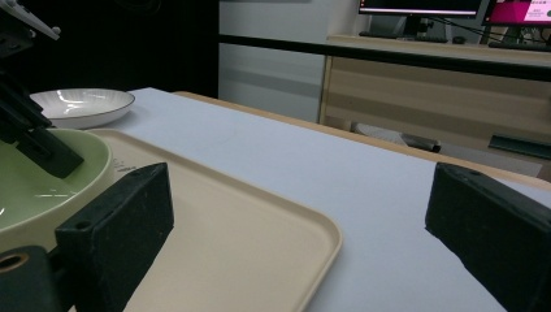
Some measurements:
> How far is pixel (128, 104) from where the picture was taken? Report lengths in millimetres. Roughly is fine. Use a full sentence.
The distance from the camera to pixel (128, 104) is 462 mm.
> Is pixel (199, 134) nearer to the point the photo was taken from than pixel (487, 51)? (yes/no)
yes
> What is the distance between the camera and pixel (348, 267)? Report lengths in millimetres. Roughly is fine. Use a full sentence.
Pixel (348, 267) lies at roughly 214 mm from the camera.
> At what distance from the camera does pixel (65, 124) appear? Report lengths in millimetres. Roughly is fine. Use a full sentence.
Looking through the camera, pixel (65, 124) is about 392 mm away.
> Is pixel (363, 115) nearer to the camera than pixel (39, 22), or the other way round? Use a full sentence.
Between pixel (39, 22) and pixel (363, 115), the one closer to the camera is pixel (39, 22).
